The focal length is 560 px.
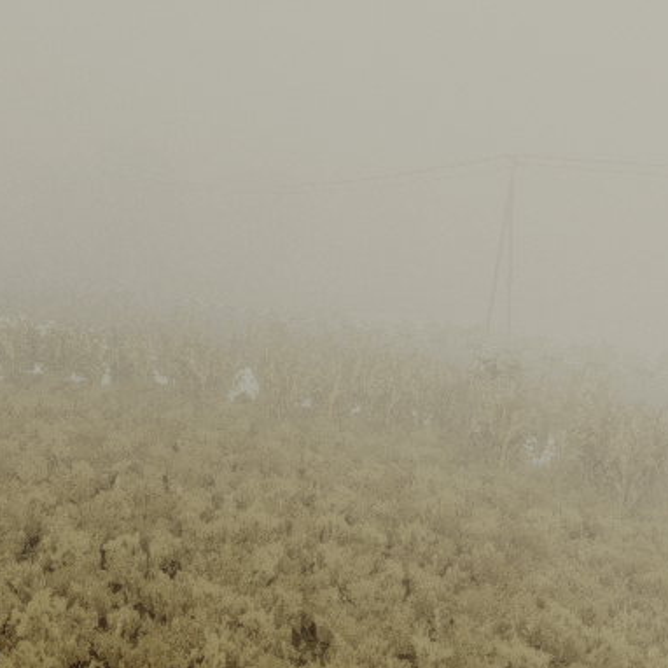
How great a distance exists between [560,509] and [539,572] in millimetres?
2887

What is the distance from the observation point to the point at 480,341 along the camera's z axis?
3380 cm

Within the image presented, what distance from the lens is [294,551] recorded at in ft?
27.8

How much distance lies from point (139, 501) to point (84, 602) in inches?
123

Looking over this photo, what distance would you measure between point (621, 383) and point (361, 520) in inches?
890

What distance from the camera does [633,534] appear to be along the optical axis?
10500mm

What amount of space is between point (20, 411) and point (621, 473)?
46.0 feet

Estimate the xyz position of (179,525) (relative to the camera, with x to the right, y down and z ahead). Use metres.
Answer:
(-2.56, 3.16, 8.77)

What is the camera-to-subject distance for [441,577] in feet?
28.5

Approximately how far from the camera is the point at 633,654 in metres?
6.57

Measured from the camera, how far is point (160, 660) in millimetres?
5368

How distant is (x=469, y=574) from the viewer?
8308mm

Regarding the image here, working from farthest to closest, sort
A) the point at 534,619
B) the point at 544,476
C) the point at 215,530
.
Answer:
the point at 544,476
the point at 215,530
the point at 534,619

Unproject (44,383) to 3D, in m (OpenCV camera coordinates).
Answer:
(-8.64, 1.52, 15.70)

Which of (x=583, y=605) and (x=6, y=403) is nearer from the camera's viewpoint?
(x=583, y=605)

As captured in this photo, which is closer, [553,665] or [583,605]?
[553,665]

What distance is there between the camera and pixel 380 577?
7710 millimetres

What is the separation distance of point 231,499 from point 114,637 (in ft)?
13.9

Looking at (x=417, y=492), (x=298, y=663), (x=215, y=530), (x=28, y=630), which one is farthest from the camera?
(x=417, y=492)

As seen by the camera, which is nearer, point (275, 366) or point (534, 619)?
point (534, 619)
